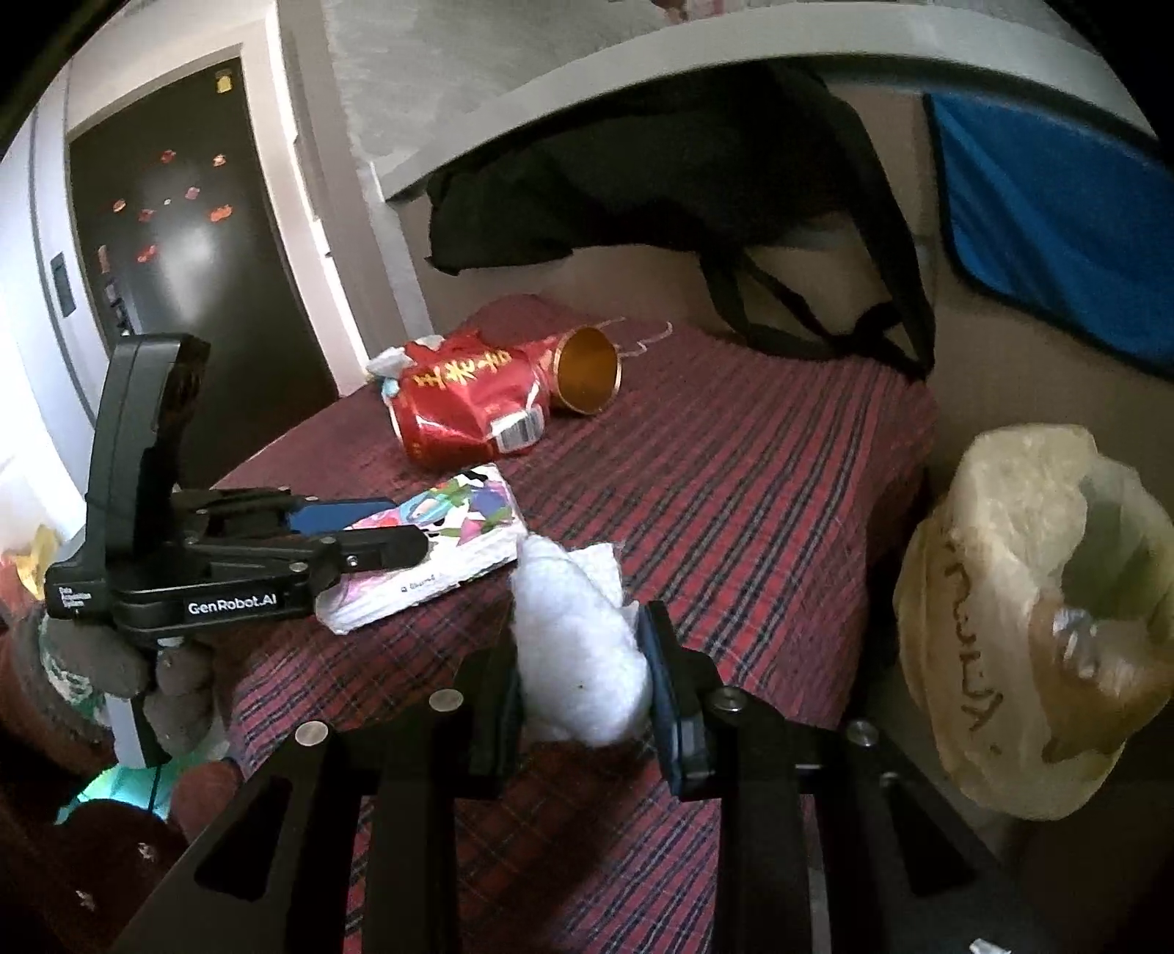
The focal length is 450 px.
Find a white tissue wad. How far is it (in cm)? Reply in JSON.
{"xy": [580, 660], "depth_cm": 8.7}
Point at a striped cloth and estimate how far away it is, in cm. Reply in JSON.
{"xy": [752, 481], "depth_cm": 24.8}
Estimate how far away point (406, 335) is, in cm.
89.8
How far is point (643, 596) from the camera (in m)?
0.203
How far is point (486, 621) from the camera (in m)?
0.211
